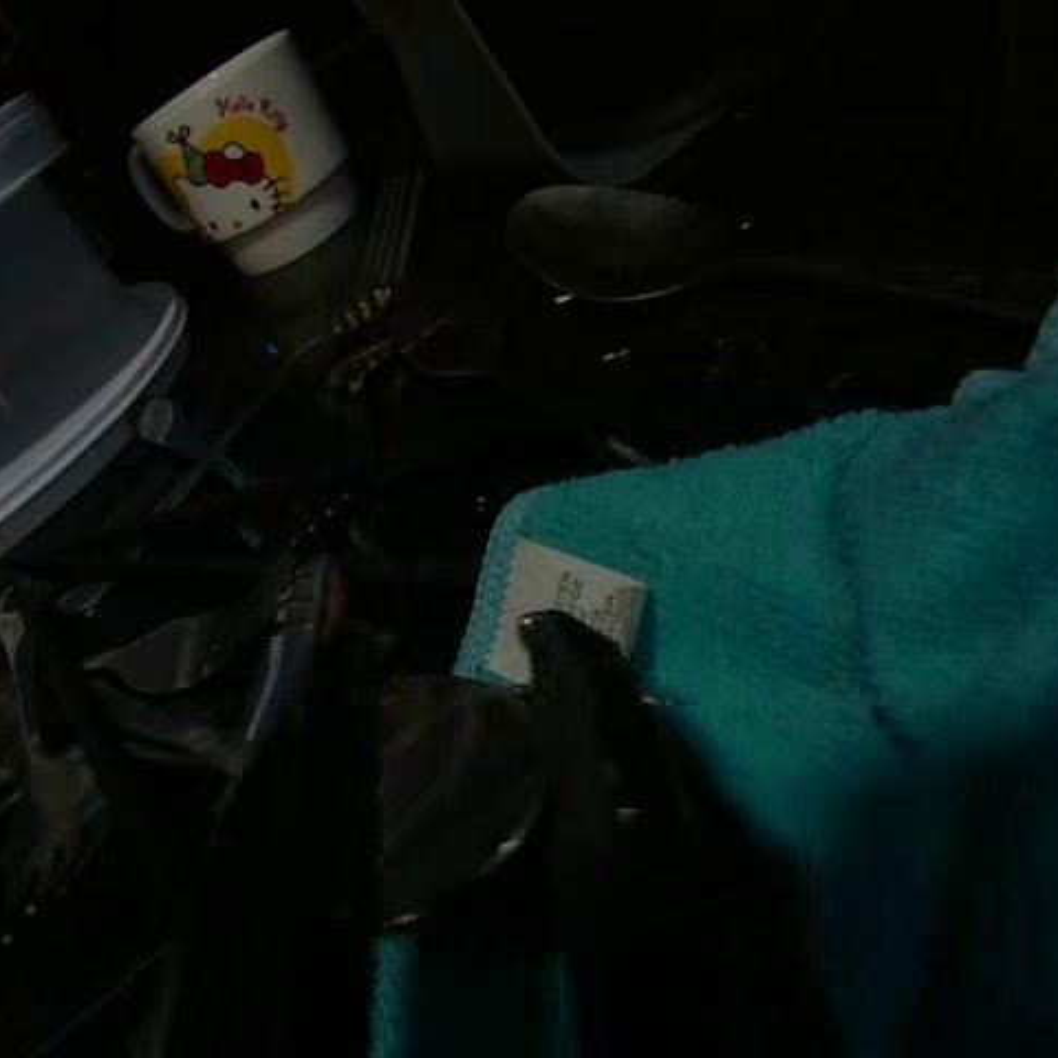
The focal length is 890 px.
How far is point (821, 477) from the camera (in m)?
0.111
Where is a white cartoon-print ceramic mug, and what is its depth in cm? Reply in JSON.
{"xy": [239, 157], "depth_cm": 39.8}
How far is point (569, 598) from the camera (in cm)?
13.5
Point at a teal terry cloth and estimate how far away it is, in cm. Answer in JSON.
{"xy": [847, 708], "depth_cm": 8.9}
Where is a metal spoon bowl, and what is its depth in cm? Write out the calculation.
Location: (616, 236)
Edge pixels: (505, 243), (724, 243)
Span in pixels = 724 - 505 = 219 px
Real span ≈ 6.2 cm
Distance from the camera = focal length × real span / span in pixels = 890 × 6.2 / 219 = 25.2 cm
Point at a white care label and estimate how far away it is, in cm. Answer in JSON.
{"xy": [541, 578], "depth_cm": 14.0}
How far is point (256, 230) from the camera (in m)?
0.422
